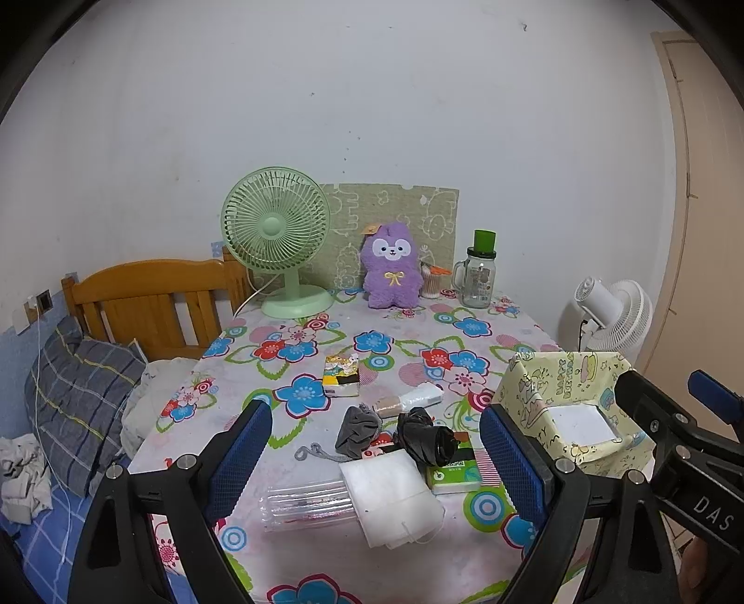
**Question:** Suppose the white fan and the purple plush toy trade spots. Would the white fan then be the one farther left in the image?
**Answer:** yes

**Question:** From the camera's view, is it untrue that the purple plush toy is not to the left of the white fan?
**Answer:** yes

